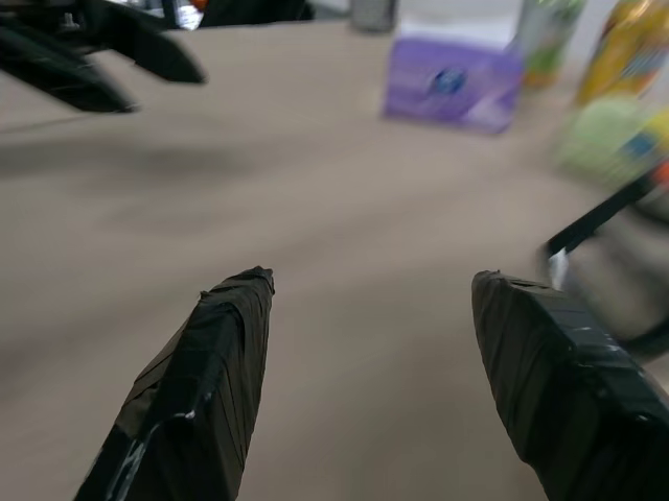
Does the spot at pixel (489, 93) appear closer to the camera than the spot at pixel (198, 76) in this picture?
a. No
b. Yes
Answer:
a
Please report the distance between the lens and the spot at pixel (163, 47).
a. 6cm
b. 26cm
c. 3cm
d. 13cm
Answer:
b
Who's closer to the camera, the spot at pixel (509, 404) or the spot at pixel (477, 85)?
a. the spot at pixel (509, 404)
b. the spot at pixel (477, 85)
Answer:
a
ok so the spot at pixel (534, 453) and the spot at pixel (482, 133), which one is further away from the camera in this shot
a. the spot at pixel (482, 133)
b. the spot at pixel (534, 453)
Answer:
a
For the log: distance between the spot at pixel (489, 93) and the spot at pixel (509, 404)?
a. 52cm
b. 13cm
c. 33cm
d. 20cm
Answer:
c
